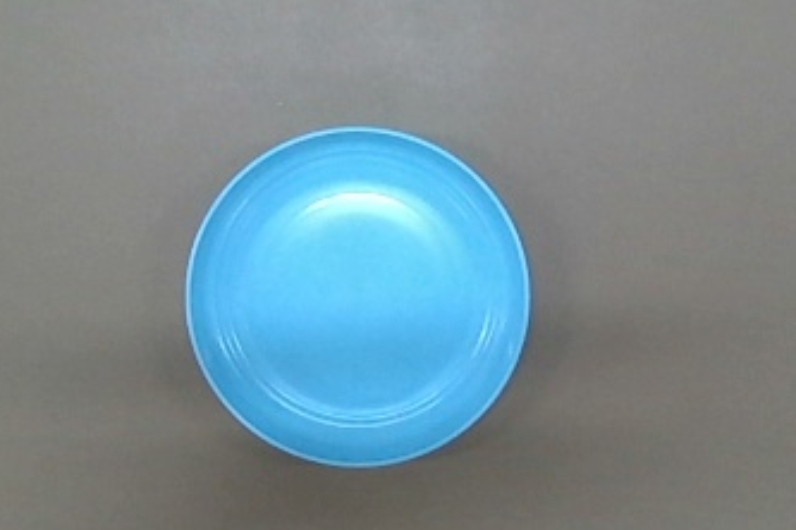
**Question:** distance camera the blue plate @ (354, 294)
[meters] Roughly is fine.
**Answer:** Somewhere near 0.55 meters.

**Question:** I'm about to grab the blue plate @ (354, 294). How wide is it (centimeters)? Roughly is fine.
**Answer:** About 20 centimeters.

